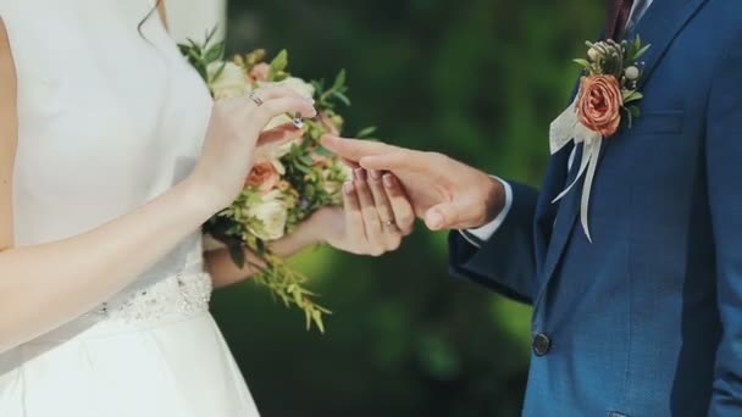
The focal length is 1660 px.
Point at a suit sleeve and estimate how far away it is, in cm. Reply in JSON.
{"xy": [502, 251], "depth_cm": 173.2}
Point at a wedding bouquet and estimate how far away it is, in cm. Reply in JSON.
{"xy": [277, 171], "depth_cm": 175.7}
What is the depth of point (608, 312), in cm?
148.5
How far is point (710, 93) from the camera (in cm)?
139.2
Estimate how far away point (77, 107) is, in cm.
155.8
